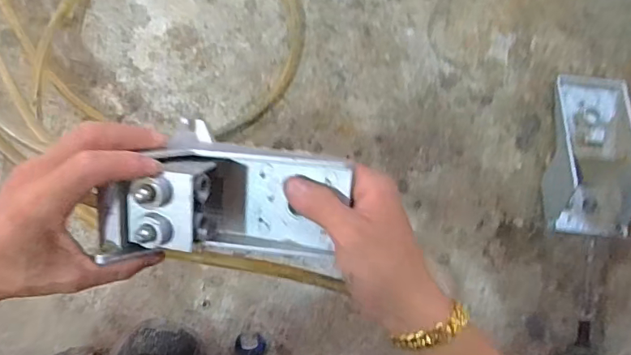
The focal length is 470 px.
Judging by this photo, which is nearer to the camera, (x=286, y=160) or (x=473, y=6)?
(x=286, y=160)

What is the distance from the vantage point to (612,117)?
20.21 inches

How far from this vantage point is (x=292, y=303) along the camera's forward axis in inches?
19.67

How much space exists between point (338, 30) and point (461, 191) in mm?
214

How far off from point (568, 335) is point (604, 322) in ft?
0.167

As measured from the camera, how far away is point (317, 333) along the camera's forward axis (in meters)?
0.502

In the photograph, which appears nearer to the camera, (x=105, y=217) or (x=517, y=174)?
(x=105, y=217)

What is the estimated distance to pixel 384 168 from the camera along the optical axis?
1.652 feet

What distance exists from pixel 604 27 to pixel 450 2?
0.541ft

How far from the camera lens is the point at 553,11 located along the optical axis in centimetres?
51.9

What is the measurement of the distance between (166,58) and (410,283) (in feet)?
1.122

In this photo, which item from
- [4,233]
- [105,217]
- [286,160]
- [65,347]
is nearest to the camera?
[4,233]

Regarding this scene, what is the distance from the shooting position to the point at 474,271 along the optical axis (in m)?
0.517

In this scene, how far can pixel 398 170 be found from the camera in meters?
0.506

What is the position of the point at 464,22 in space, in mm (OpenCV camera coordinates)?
(154, -162, 511)

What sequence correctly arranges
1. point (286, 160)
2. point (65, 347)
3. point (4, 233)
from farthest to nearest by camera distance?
1. point (65, 347)
2. point (286, 160)
3. point (4, 233)

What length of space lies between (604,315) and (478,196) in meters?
0.187

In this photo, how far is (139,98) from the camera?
0.478 metres

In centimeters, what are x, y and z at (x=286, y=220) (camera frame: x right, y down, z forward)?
(-2.0, 2.9, 32.2)

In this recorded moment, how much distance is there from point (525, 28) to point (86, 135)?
0.453 m

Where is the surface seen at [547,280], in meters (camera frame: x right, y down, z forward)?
(0.247, 0.111, 0.521)

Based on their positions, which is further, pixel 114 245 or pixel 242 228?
pixel 242 228

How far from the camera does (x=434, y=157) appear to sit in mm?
509
